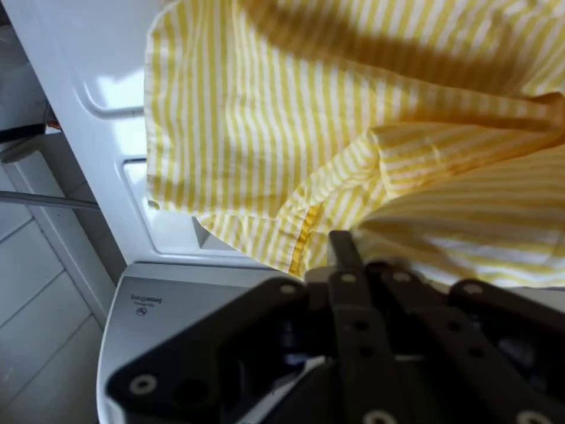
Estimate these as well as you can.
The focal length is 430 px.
**Question:** Estimate the camera's range to the spot at pixel column 485, row 358. Use cm. Leave out the unit.
**Answer:** 8.8

**Question:** What's the camera's distance to the spot at pixel column 456, row 205 (cm)? Leave out the unit.
**Answer:** 16.7

**Question:** The spot at pixel column 58, row 159: how much farther than the spot at pixel column 62, row 75 (cm)? Leave out the unit.
**Answer:** 21.1

**Question:** Which is farther from the spot the photo was taken from, the spot at pixel column 400, row 85 or the spot at pixel column 403, row 370?
**Answer:** spot at pixel column 400, row 85

